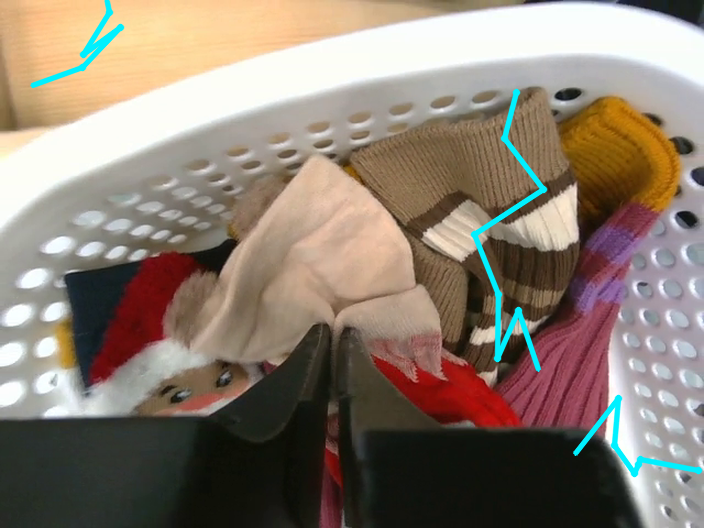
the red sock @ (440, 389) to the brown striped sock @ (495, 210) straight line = 5.8 cm
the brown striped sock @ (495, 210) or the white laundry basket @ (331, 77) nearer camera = The white laundry basket
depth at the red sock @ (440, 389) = 13.3 cm
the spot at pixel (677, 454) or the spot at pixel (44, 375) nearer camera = The spot at pixel (44, 375)
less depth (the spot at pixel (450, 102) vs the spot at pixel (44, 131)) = The spot at pixel (450, 102)
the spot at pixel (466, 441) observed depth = 3.3 cm
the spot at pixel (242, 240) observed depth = 13.8 cm
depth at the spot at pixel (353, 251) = 13.3 cm
